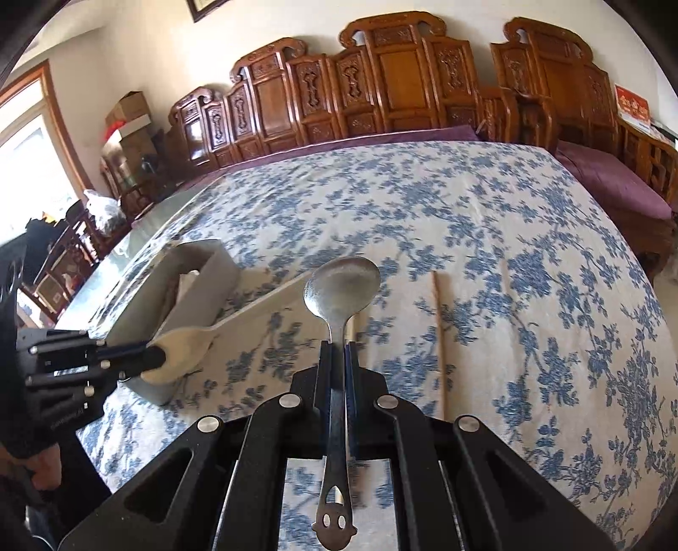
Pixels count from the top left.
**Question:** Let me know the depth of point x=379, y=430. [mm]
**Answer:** 70

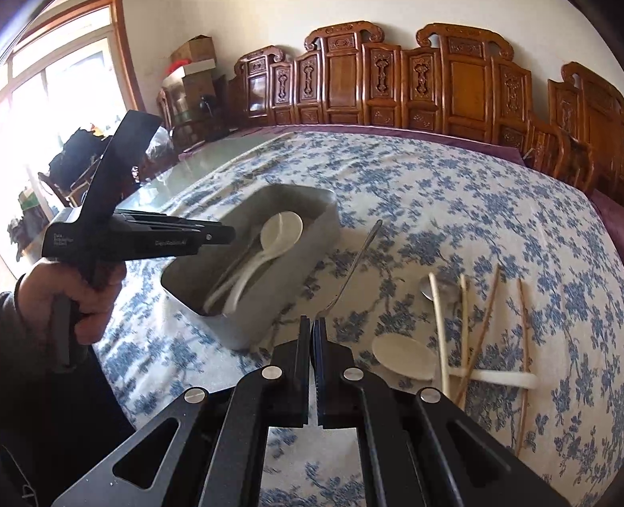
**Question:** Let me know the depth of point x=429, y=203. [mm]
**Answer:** 340

